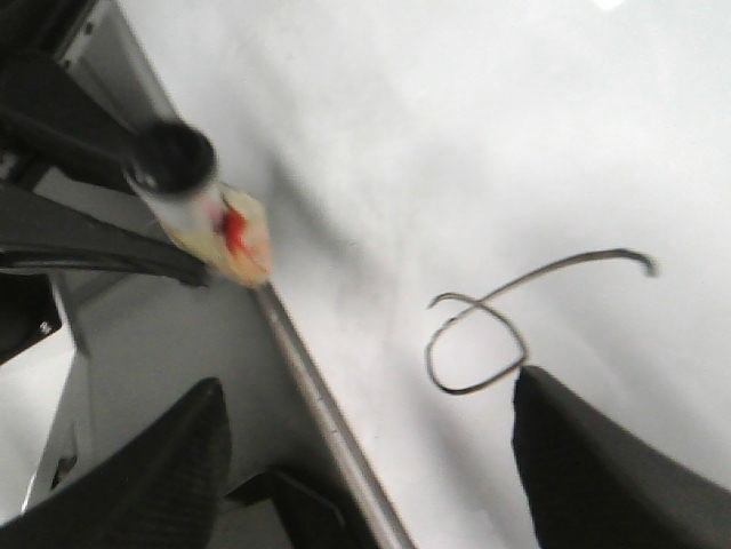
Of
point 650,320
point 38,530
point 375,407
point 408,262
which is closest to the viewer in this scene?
point 38,530

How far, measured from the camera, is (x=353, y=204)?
0.893 ft

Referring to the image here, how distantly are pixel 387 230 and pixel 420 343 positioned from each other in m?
0.05

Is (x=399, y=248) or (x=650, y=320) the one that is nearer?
(x=650, y=320)

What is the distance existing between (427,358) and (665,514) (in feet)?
0.58

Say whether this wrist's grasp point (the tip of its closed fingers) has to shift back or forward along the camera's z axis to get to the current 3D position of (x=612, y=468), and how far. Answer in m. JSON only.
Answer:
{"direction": "back", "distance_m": 0.041}

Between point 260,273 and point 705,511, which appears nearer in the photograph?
point 705,511

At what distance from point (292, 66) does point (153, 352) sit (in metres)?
1.24

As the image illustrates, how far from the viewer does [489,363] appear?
0.22 metres

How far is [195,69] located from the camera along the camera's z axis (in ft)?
1.28

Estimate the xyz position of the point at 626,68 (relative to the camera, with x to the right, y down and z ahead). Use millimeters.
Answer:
(78, -59, 171)

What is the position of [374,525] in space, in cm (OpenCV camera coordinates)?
(0.2, 12.7, 27.3)

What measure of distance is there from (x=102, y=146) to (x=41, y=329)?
1.316 ft

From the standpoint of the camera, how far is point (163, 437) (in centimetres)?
8.7

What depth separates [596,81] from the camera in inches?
7.01

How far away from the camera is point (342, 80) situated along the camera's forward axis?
0.27 m

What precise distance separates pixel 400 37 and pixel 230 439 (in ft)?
0.61

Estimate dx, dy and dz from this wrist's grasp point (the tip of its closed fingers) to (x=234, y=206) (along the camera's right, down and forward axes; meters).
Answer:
(-0.040, -0.048, 0.046)

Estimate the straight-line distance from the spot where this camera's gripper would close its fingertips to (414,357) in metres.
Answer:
0.14

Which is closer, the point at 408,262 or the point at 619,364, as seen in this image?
the point at 619,364

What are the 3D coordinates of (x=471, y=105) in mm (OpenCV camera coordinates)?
(39, -60, 214)

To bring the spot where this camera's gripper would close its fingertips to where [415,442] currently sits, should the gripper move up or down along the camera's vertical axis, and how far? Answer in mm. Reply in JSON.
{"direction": "down", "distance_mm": 50}

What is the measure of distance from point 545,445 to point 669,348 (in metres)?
0.09

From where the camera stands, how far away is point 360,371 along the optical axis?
0.28 meters

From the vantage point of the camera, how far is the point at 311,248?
1.000ft

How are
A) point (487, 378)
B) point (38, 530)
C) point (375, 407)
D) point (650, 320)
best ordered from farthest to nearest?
point (375, 407) → point (487, 378) → point (650, 320) → point (38, 530)

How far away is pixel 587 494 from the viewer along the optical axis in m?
0.08
